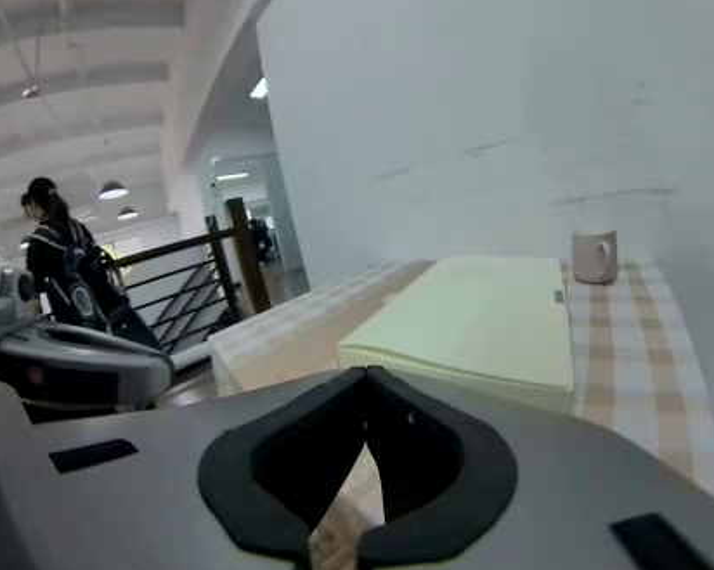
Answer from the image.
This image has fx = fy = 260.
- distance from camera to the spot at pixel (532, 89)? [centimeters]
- 39.1 centimeters.
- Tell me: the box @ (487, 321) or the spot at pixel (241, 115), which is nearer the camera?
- The box @ (487, 321).
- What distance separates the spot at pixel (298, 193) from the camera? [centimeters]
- 118.2 centimeters.
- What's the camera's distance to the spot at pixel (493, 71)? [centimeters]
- 42.8 centimeters.
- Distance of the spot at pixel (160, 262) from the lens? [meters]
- 2.577 meters.
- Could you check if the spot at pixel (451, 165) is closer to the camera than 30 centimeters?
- Nope.
